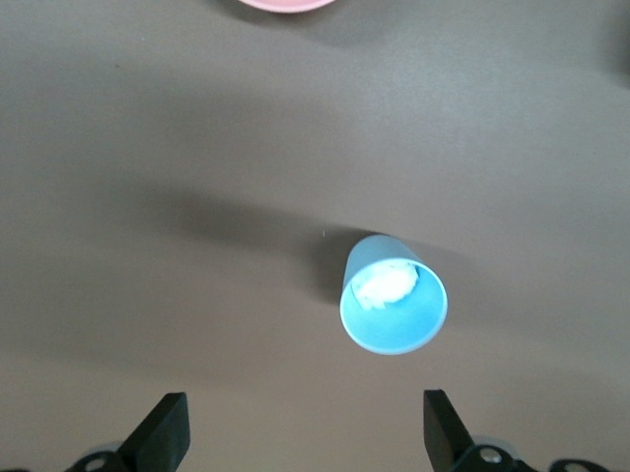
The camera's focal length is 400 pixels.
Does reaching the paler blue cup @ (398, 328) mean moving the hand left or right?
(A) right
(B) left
A
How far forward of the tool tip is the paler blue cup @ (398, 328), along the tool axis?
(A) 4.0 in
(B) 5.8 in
B
